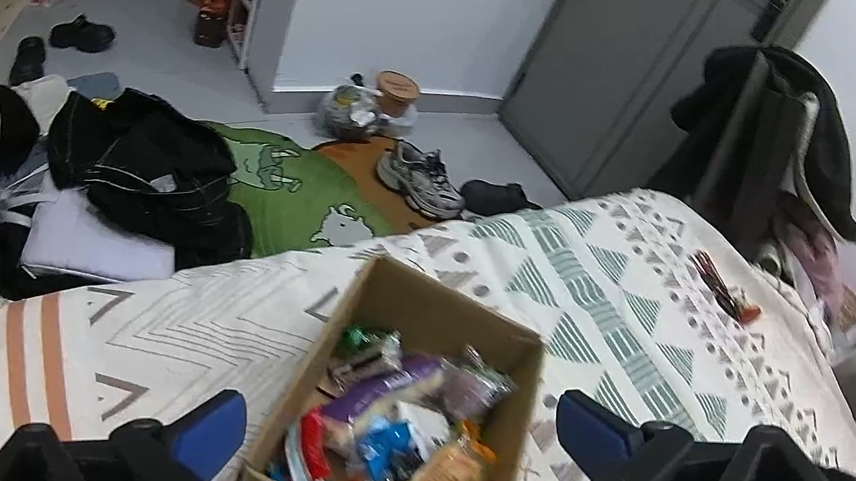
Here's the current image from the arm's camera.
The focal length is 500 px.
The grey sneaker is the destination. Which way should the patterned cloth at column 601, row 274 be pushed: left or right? left
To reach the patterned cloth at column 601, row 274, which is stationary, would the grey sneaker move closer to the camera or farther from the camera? closer
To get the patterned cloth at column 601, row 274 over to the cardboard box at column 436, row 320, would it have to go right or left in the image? left
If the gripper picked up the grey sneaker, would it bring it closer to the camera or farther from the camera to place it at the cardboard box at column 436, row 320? closer
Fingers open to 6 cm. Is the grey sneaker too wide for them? yes
